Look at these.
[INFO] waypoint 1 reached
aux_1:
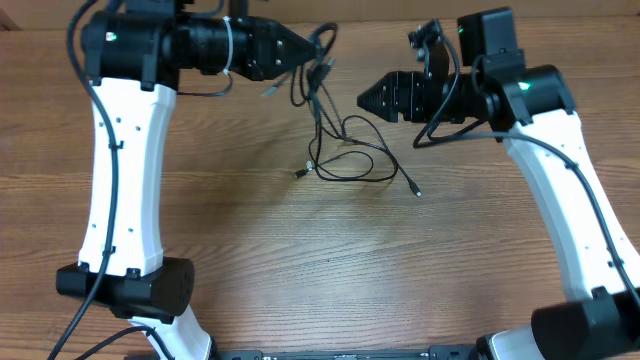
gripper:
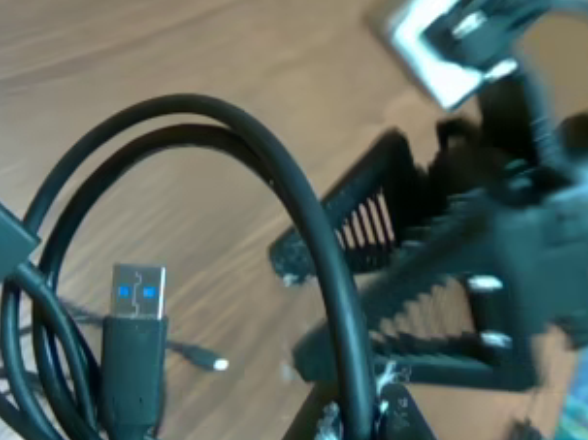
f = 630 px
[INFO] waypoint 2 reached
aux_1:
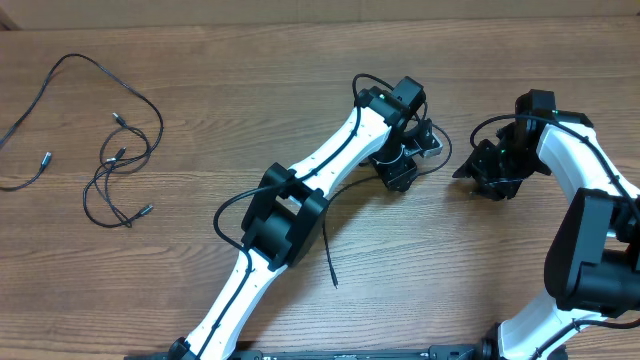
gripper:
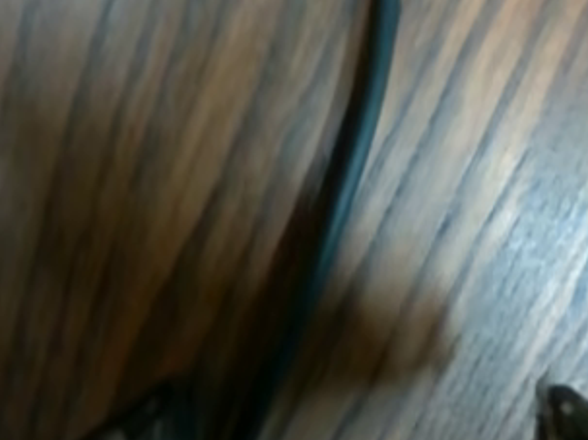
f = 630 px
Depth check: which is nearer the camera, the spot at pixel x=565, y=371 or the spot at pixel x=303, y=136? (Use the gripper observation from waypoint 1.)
the spot at pixel x=303, y=136
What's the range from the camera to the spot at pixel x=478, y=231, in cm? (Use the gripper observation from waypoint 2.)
10.2 cm
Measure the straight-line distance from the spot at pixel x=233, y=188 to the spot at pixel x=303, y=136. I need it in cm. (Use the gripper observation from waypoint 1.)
12.1 cm
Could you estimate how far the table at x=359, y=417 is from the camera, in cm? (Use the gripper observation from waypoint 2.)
10.8 cm
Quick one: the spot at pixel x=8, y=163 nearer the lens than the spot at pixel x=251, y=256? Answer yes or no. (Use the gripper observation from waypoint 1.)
yes
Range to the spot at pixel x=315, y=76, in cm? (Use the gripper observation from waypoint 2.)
9.2 cm
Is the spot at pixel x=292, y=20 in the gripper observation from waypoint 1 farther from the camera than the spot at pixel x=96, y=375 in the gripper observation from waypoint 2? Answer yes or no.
yes
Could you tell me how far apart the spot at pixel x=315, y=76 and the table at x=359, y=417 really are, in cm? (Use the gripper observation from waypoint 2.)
5.7 cm
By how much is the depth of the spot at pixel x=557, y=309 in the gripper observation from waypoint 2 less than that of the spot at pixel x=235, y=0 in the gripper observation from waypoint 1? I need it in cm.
60.0 cm
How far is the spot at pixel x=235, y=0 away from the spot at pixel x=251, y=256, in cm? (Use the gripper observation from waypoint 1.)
30.3 cm
